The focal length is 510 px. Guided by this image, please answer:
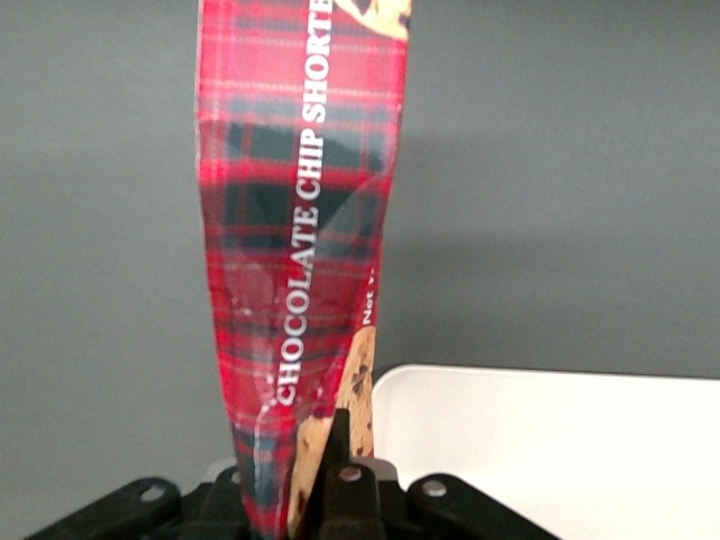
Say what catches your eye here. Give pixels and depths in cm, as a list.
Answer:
- tray (571, 456): 44.3 cm
- red cookie box (301, 207): 8.3 cm

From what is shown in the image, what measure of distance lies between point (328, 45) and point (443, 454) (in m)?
0.413

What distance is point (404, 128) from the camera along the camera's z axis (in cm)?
37.4

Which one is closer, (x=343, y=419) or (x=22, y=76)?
(x=343, y=419)

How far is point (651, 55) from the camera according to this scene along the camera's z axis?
0.370 meters

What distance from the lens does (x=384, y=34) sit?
80mm

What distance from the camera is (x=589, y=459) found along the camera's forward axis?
1.455ft

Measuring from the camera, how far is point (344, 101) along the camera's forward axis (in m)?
0.080

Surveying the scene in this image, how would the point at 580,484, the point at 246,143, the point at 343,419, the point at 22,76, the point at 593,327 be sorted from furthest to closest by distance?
the point at 580,484
the point at 593,327
the point at 22,76
the point at 343,419
the point at 246,143

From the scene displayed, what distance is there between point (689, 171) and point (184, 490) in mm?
483

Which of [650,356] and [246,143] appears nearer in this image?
[246,143]

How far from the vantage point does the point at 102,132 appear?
0.364 m

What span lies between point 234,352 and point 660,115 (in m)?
0.400

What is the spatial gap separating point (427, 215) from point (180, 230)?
18.9 cm

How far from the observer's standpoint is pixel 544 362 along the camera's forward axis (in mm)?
420

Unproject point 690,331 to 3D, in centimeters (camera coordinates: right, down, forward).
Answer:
(26.8, 5.0, 42.0)

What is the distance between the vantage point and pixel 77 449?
0.421 m

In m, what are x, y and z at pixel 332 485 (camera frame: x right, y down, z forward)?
(-0.006, 0.047, 0.111)
